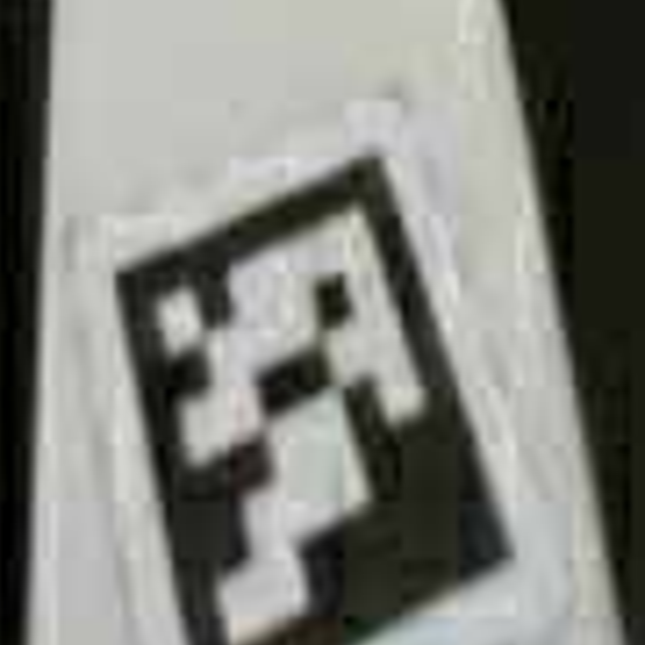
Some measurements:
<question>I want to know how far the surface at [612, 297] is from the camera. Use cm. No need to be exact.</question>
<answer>Along the camera's viewing axis, the surface at [612, 297] is 20 centimeters out.</answer>
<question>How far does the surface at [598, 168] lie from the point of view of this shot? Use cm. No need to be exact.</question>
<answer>The camera is separated from the surface at [598, 168] by 21 centimeters.</answer>
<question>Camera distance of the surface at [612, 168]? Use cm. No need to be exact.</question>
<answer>The estimated depth of the surface at [612, 168] from the camera is 21 centimeters.</answer>
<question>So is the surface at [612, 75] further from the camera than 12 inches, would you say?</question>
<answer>No</answer>
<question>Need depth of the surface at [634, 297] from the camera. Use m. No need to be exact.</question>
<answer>The surface at [634, 297] appears at a camera distance of 0.20 meters.</answer>
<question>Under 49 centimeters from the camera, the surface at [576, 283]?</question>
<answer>Yes</answer>
